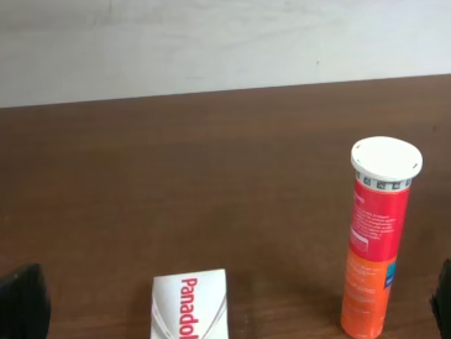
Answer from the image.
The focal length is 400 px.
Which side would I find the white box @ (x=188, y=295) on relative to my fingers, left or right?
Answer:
left
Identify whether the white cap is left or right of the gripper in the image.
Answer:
right
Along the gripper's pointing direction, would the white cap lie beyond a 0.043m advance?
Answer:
yes
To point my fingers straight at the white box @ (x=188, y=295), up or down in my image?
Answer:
down
